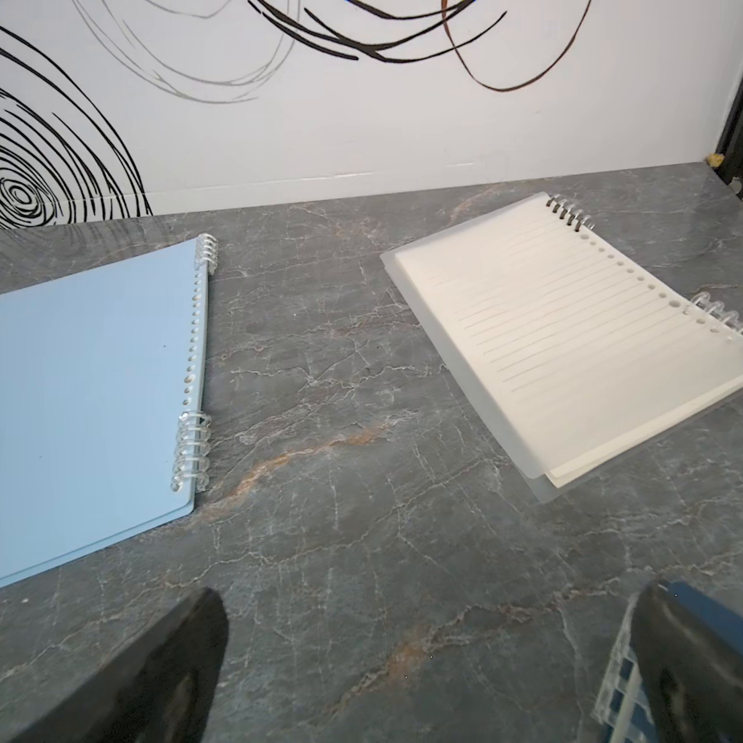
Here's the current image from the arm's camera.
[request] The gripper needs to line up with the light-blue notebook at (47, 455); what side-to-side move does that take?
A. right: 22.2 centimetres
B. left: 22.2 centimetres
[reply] B. left: 22.2 centimetres
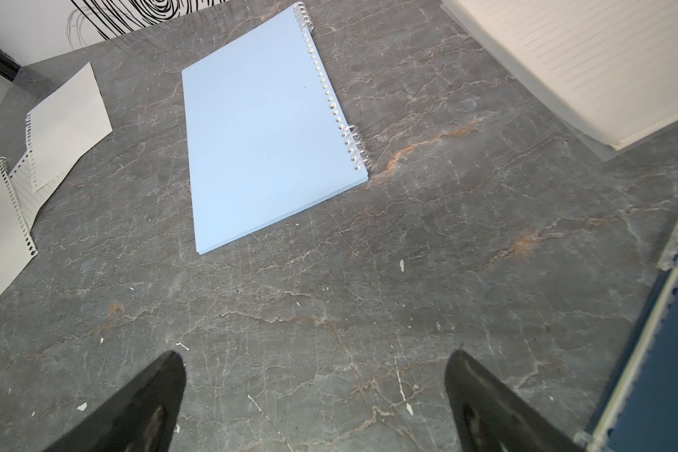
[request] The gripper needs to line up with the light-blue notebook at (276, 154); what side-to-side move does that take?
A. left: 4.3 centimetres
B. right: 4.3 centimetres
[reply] A. left: 4.3 centimetres
